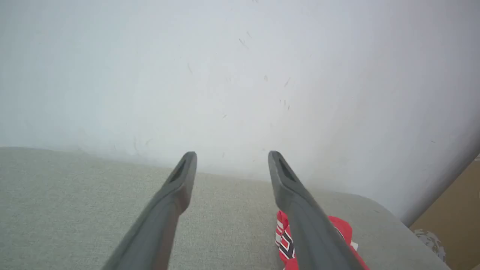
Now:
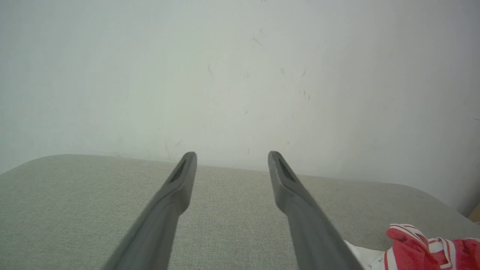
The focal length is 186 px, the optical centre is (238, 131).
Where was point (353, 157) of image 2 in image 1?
[323, 166]
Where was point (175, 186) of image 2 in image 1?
on the gripper
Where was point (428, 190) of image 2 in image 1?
[384, 199]
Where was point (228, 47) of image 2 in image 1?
[212, 45]
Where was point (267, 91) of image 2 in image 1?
[248, 96]
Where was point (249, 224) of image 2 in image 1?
[218, 246]
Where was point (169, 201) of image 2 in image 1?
on the gripper
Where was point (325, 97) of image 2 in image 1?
[304, 109]
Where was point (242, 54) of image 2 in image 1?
[226, 55]
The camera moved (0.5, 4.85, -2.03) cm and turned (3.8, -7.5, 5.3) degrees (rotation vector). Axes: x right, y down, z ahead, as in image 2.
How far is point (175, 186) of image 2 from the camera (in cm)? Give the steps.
In image 1: it moves with the camera, so can't triangulate
Depth by eye ≈ 7.9 cm
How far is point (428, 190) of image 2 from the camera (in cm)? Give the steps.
In image 1: (384, 199)
Lens distortion: too large to triangulate
Depth by eye ≈ 70.7 cm
